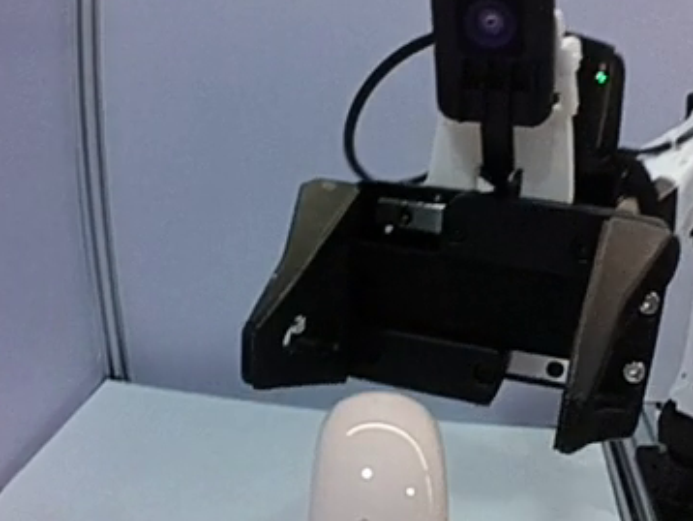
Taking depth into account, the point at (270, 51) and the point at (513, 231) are 663 mm apart.
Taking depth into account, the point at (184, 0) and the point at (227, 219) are 296 mm apart.
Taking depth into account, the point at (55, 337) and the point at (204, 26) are 454 mm apart.
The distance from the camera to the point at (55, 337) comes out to 820 mm.
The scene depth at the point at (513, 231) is 195 mm.
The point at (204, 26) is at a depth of 794 mm.
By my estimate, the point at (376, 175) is 817 mm from the camera.
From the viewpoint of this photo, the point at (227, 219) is 877 mm away.
